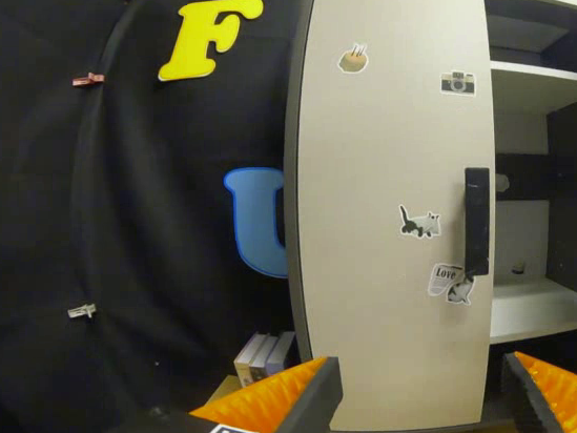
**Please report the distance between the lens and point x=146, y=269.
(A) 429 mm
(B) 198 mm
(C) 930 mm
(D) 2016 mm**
(C)

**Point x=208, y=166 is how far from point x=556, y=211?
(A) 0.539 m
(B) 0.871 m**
(B)

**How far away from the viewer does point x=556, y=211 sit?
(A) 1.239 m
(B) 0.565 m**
(B)

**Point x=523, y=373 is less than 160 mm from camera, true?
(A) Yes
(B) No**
(A)

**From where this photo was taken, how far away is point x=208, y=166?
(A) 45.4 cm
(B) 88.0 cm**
(B)

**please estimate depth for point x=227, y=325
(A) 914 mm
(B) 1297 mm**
(A)

